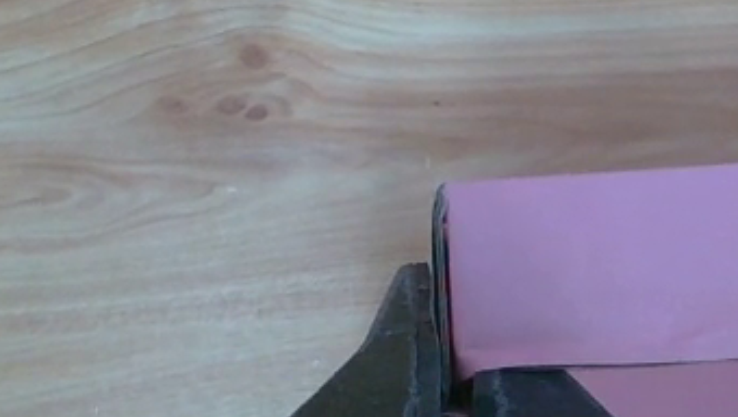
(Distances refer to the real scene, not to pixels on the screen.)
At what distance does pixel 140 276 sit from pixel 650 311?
0.380 ft

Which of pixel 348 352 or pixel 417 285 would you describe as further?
pixel 348 352

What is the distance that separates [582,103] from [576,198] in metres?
0.084

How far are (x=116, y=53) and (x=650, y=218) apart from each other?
124 millimetres

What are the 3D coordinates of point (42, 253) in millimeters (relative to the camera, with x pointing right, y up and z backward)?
(-63, -9, -191)

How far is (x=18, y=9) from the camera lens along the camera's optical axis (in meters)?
0.193

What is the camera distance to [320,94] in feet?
0.617

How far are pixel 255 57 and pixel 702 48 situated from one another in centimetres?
9.0

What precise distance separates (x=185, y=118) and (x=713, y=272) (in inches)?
4.66

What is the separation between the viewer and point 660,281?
101mm

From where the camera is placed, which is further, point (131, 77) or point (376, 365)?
point (131, 77)

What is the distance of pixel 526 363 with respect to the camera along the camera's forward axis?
10.3 centimetres

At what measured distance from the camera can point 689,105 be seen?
18.3cm

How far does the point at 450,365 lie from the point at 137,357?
10.0 cm

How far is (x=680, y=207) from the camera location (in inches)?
4.06

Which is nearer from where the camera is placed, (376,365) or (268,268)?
(376,365)

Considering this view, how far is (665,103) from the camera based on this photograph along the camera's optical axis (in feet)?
0.601

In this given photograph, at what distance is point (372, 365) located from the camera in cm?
10.5

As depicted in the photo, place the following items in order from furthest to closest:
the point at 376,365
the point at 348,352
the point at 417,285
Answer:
the point at 348,352 > the point at 417,285 > the point at 376,365

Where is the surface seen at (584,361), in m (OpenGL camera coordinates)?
(0.024, -0.017, -0.100)

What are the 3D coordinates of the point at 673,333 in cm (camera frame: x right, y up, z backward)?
(3.3, -1.4, -10.0)

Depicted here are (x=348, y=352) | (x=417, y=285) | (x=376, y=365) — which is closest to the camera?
(x=376, y=365)

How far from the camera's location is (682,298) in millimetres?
101
